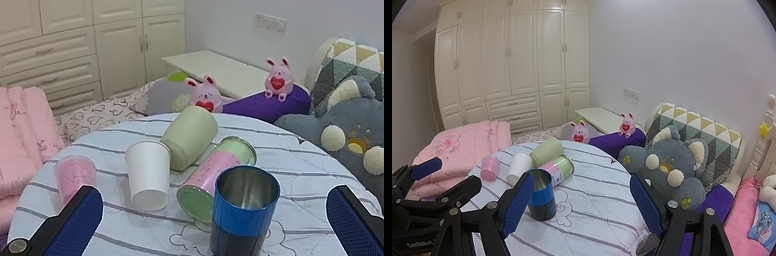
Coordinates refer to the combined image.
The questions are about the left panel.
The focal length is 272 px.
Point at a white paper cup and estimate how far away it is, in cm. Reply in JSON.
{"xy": [148, 175], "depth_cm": 35.6}
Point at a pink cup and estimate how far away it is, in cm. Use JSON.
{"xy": [75, 177], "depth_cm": 33.8}
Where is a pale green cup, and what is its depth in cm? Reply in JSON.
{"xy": [190, 138], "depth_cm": 43.9}
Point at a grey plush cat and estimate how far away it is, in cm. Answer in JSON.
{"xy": [377, 141], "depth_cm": 76.0}
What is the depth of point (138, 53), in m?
2.103
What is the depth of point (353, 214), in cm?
8.4
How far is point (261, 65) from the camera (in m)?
1.677
